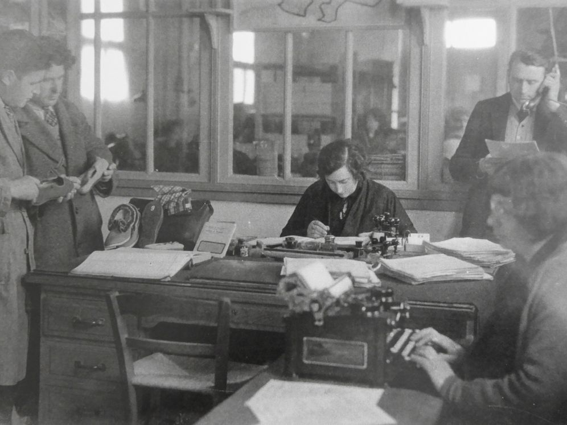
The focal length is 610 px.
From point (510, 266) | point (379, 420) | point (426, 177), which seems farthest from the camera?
point (426, 177)

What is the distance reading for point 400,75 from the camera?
2.84m

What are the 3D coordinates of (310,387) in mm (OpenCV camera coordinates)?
(61, 397, 1384)

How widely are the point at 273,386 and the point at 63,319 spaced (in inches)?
38.7

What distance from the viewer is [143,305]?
2.02 meters

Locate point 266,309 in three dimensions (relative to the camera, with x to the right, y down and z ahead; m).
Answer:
(-0.05, 0.30, 1.87)

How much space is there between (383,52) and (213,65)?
0.81 metres

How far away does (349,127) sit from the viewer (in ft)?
9.56

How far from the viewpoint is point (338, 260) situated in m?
1.96

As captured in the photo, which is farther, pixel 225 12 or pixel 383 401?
pixel 225 12

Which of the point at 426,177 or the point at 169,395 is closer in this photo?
the point at 169,395

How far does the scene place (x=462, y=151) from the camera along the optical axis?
265 cm

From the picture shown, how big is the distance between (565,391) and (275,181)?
5.84ft

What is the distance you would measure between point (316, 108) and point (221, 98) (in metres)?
0.47

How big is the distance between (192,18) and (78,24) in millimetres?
508

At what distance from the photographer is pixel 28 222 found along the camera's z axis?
2213mm

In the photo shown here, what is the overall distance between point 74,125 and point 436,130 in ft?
5.24

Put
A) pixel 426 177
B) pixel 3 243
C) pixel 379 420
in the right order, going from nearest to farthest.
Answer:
pixel 379 420 → pixel 3 243 → pixel 426 177

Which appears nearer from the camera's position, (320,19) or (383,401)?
(383,401)

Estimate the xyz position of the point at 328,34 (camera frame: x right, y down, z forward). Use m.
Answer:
(0.21, -0.84, 2.87)

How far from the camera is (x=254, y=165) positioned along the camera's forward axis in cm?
294

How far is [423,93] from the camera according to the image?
9.21ft

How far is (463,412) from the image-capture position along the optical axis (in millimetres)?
1414
